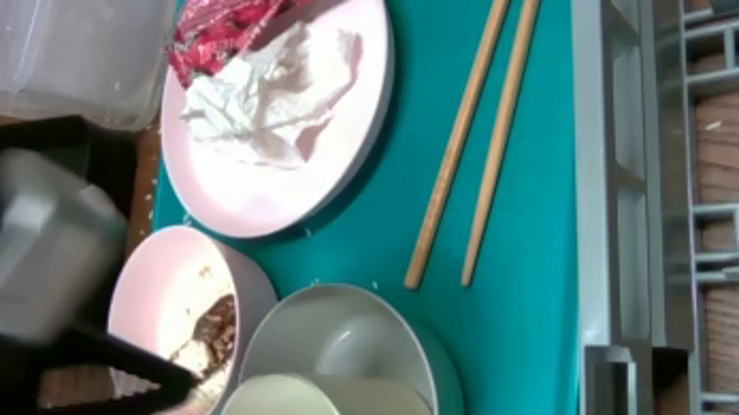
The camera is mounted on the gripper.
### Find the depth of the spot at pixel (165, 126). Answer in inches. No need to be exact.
That's 18 inches.

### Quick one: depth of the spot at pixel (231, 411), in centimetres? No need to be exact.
It's roughly 29 centimetres from the lens.

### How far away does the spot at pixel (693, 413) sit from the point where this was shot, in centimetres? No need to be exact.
Somewhere near 25 centimetres.

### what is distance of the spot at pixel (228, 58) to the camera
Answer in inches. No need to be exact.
Around 16 inches.

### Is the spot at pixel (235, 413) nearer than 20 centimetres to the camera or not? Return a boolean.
false

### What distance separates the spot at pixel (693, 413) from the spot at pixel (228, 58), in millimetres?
Somewhere around 307 millimetres.

